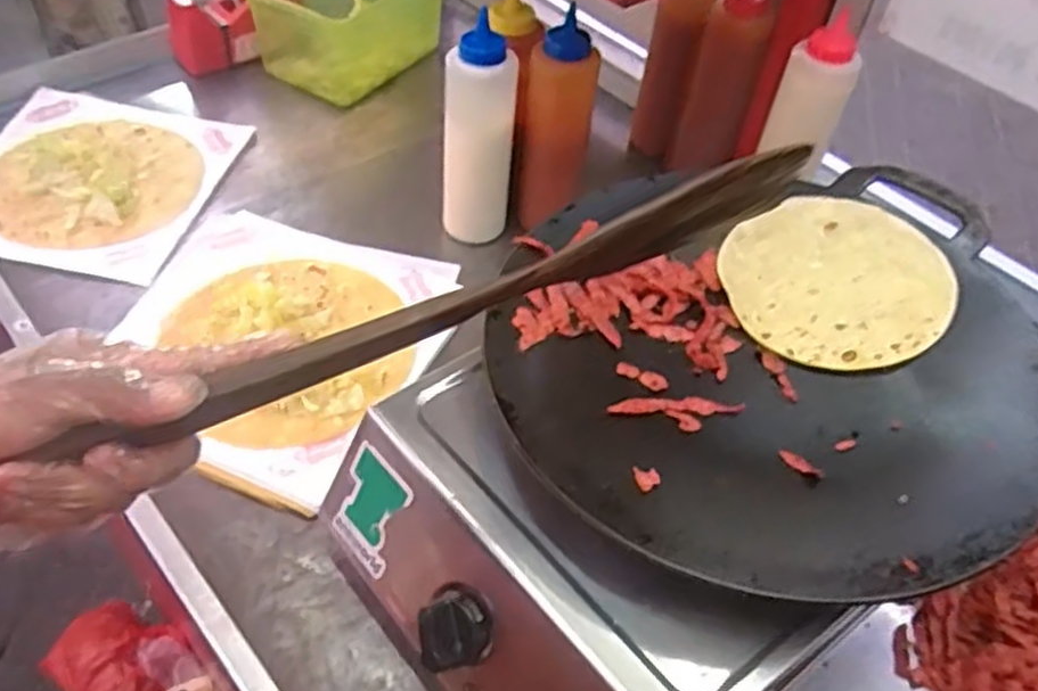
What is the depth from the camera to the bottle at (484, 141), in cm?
74.9
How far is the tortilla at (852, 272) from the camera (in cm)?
55.5
